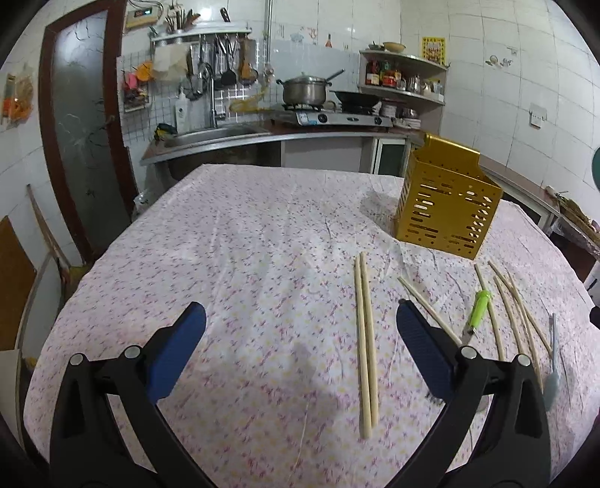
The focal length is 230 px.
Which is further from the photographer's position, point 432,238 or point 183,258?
point 432,238

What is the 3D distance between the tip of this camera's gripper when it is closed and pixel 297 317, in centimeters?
10.2

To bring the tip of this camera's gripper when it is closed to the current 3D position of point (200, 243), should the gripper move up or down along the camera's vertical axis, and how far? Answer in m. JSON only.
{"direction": "up", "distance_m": 0.029}

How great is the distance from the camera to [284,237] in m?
0.329

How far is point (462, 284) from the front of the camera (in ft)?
0.856

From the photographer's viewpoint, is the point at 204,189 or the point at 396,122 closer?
the point at 204,189

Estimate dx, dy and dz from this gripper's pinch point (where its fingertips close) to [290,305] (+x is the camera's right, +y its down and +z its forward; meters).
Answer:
(-0.010, 0.033, 0.104)

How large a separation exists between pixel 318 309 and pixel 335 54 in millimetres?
1859

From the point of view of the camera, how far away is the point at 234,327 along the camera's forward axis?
8.16 inches

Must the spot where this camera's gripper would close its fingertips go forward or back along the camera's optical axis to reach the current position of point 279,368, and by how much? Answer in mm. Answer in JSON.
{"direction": "forward", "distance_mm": 46}

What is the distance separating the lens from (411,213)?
31.1 centimetres

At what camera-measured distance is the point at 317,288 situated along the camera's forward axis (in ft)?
0.837

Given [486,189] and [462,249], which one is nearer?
[486,189]

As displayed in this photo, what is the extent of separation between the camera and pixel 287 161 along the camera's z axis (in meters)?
1.074

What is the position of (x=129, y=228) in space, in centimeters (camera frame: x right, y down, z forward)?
(-29.1, -1.8, 31.8)

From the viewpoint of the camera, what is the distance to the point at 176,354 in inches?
2.94

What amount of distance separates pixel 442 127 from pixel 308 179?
69.64 inches

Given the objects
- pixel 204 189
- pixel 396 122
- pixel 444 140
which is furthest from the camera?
pixel 396 122

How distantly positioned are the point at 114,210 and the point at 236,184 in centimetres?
133.8

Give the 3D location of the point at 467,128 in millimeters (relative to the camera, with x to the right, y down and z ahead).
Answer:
(1334, -884, 1321)

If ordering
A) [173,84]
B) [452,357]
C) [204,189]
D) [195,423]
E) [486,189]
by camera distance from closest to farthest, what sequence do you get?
[452,357], [195,423], [486,189], [204,189], [173,84]

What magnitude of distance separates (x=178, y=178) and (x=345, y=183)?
773 millimetres

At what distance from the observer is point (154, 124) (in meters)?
1.060

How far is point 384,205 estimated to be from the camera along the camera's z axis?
0.426 m

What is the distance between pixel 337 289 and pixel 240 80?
1.397 metres

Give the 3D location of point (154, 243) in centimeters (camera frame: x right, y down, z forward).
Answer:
(-21.7, 0.5, 29.7)

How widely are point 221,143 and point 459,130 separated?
5.837ft
